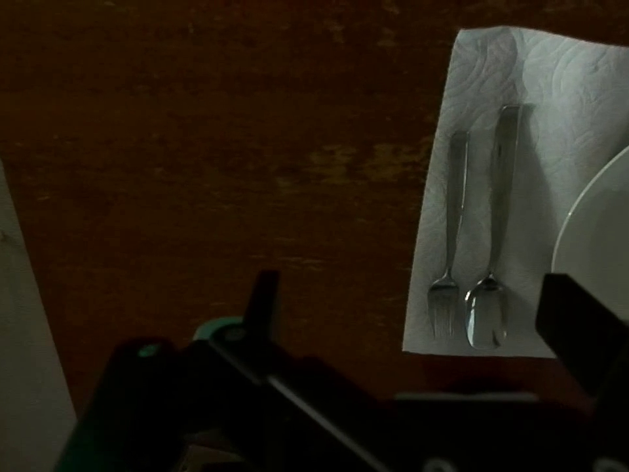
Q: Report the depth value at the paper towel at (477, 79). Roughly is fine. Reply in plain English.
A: The paper towel at (477, 79) lies at roughly 33 centimeters from the camera.
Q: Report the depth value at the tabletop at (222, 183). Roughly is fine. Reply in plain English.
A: The tabletop at (222, 183) lies at roughly 37 centimeters from the camera.
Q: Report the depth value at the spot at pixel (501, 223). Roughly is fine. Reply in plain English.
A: The spot at pixel (501, 223) lies at roughly 37 centimeters from the camera.
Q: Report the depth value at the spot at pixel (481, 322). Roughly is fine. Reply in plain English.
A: The spot at pixel (481, 322) lies at roughly 40 centimeters from the camera.
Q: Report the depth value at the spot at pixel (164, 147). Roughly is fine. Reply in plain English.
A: The spot at pixel (164, 147) lies at roughly 36 centimeters from the camera.
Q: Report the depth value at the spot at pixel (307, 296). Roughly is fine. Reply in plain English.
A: The spot at pixel (307, 296) lies at roughly 42 centimeters from the camera.
